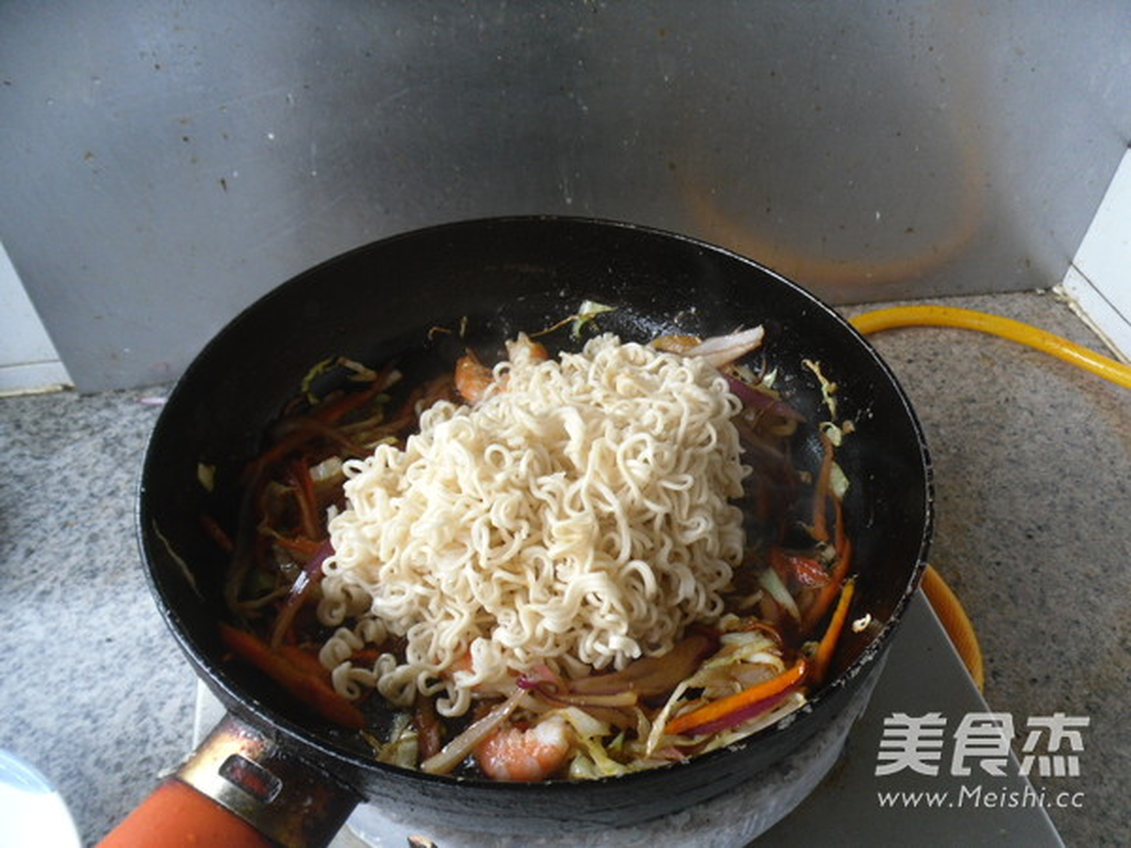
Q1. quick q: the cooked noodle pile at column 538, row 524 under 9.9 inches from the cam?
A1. no

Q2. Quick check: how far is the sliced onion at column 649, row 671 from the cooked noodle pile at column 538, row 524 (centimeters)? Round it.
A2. about 6 centimeters

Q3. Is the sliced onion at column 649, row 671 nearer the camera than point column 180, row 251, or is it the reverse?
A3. the sliced onion at column 649, row 671

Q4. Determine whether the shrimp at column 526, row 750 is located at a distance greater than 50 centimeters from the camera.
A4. no

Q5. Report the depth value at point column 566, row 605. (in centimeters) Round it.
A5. about 39 centimeters

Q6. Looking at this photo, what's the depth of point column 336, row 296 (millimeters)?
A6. about 478 millimeters

